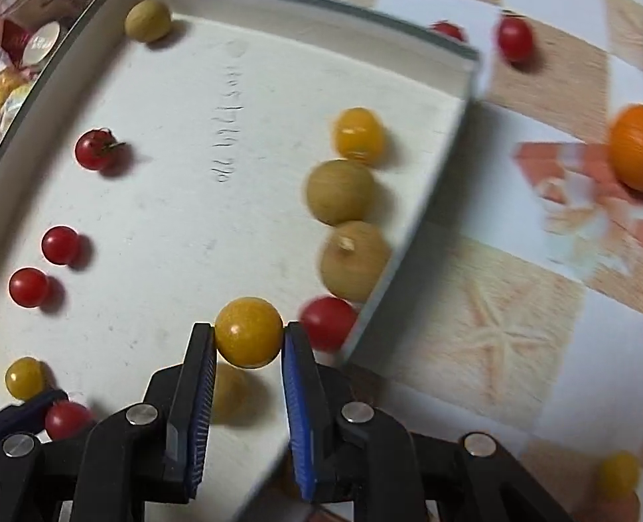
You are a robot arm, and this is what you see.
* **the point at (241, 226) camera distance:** 170 millimeters
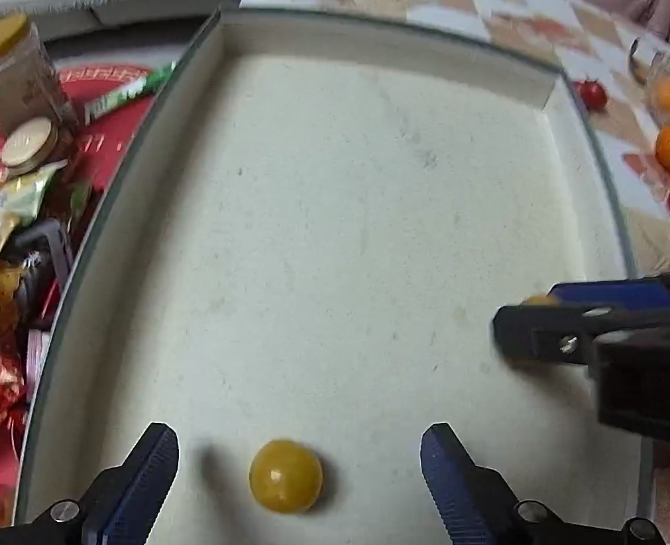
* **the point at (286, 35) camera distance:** 214 millimeters
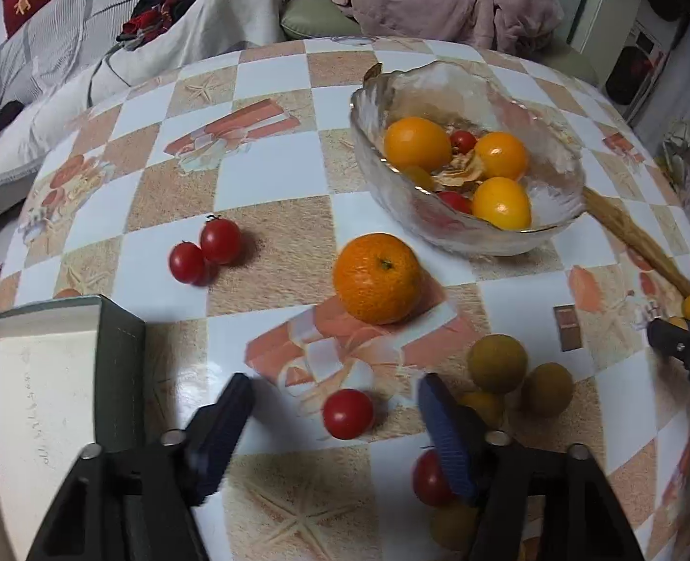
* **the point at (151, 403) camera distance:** 113 millimeters
